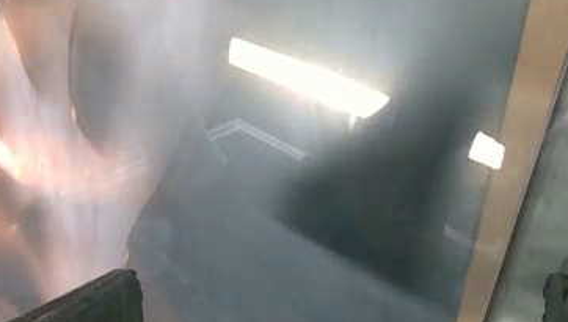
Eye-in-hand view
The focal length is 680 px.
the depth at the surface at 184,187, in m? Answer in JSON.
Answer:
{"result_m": 0.190}
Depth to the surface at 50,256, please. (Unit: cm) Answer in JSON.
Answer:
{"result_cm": 23.2}
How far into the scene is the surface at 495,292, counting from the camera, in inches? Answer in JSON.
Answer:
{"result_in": 6.0}
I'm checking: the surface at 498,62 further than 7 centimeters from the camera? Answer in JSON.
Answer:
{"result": true}
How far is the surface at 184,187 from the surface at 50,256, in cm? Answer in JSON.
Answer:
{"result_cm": 6.9}
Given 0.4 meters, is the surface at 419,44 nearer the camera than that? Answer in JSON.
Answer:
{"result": true}
